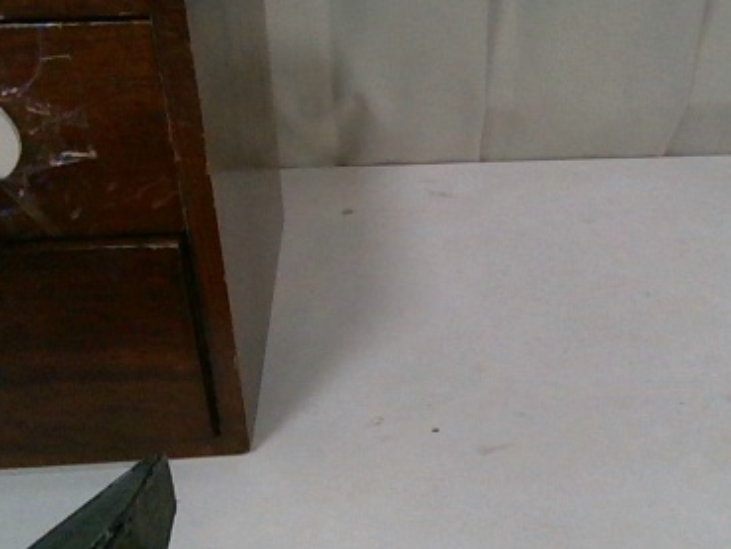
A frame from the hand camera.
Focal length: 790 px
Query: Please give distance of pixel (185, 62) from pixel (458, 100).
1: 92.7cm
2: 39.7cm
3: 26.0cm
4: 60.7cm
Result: 2
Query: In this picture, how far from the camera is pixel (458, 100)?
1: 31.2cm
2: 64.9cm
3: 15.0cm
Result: 2
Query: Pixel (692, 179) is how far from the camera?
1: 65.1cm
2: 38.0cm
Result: 1
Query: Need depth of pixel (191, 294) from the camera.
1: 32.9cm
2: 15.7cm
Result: 1
